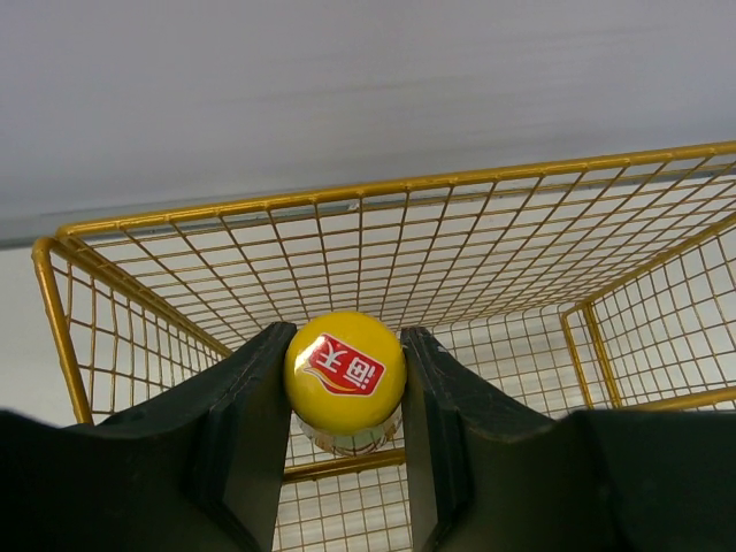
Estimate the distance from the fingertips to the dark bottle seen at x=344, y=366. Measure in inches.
1.4 inches
